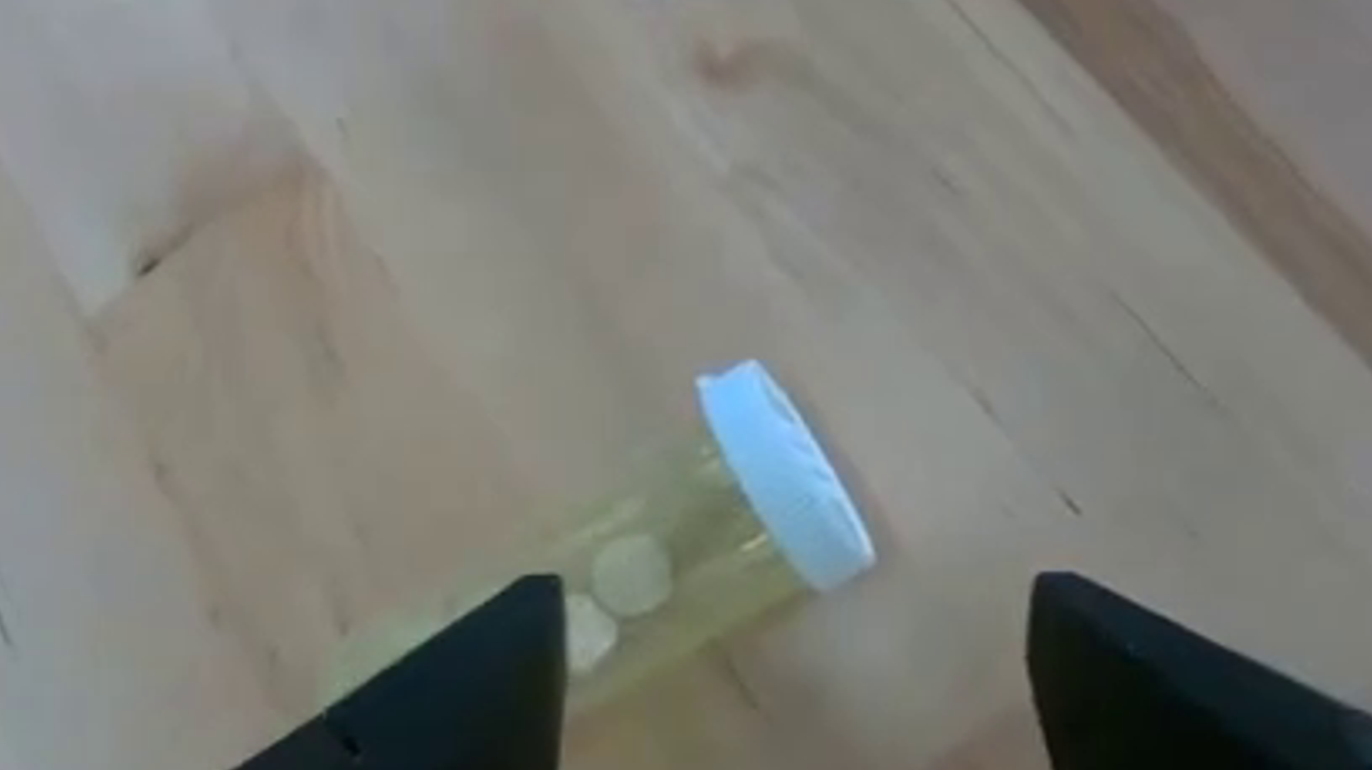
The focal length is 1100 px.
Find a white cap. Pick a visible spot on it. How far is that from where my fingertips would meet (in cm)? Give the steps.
Where the fingertips would meet: at (825, 627), depth ~ 10.9 cm
White cap: at (761, 432), depth ~ 12.2 cm
Ahead = object depth - fingertip depth = 12.2 - 10.9 = 1.3 cm
Right of the fingertips ~ -0.6 cm
Down from the fingertips ~ -2.0 cm
Total distance = sqrt(ahead**2 + right**2 + down**2) = sqrt(1.3**2 + (-0.6)**2 + (-2.0)**2) = 2.5 cm
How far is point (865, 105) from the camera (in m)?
0.14
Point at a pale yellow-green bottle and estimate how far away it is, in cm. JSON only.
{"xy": [731, 536], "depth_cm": 13.6}
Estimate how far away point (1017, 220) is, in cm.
13.4
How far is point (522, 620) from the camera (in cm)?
9.1
